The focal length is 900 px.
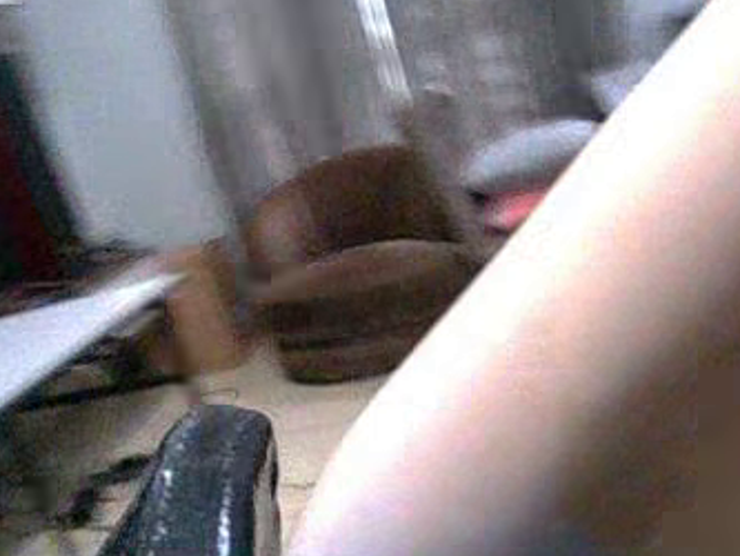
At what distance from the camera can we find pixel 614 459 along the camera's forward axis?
0.059 meters

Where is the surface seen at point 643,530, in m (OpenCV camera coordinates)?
(0.017, 0.016, 0.059)

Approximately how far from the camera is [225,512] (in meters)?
0.074

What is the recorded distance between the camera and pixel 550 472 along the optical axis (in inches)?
2.36

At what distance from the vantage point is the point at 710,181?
5.8 centimetres

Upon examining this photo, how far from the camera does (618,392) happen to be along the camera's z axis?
5.8 centimetres

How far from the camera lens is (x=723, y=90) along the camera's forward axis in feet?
0.194

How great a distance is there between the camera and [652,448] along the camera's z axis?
58mm

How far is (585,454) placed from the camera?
0.194ft

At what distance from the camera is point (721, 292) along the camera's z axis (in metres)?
0.056
